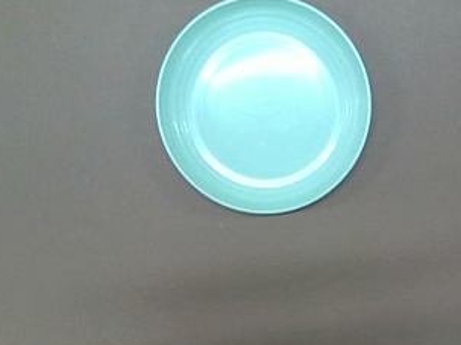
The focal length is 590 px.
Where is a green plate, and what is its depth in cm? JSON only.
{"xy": [261, 102], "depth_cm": 55.5}
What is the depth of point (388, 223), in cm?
58.6
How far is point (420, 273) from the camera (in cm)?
59.7
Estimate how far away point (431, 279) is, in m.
0.598
